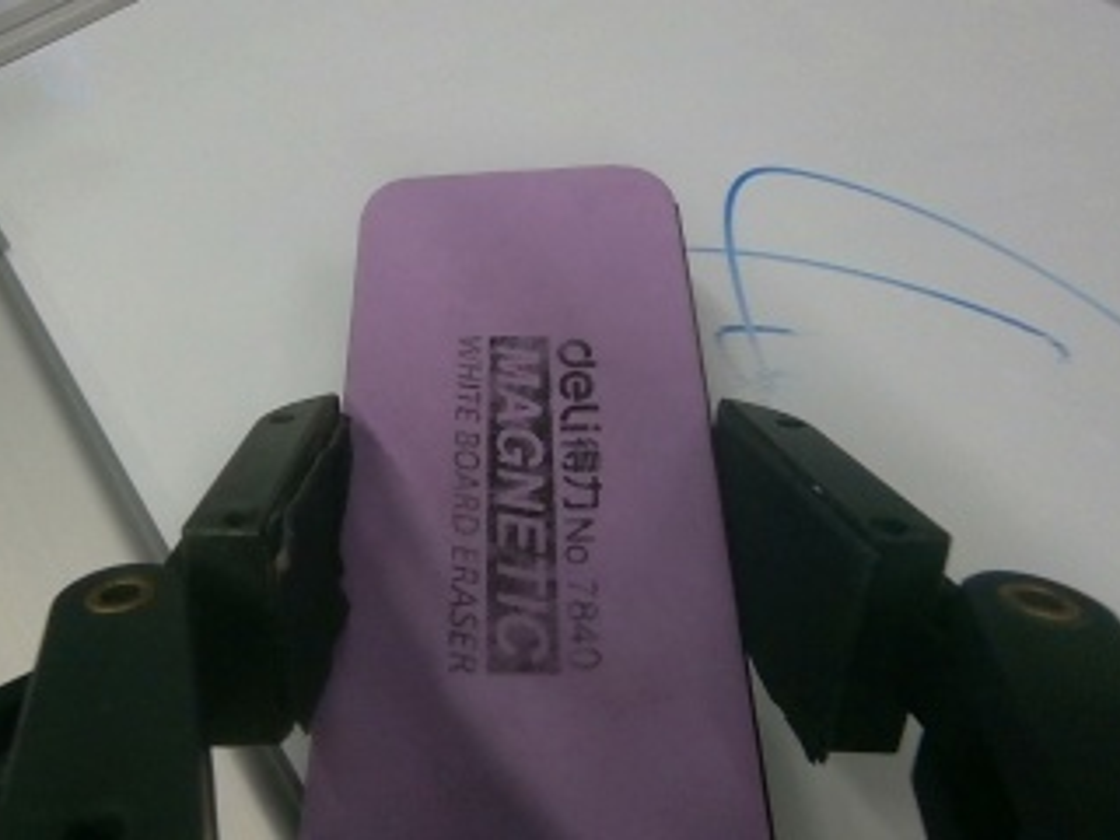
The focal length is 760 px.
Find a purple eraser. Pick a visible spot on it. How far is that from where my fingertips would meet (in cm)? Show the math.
Where the fingertips would meet: at (510, 464), depth ≈ 11.2 cm
Purple eraser: at (537, 708), depth ≈ 7.6 cm
Forward = object depth - fingertip depth = 7.6 - 11.2 = -3.6 cm
Right of the fingertips ≈ 0.0 cm
Down from the fingertips ≈ 2.3 cm
Straight-line distance = √(forward² + right² + down²) = √((-3.6)² + 0.0² + 2.3²) = 4.3 cm
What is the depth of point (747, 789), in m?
0.072
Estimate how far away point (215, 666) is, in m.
0.070
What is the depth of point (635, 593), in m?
0.080
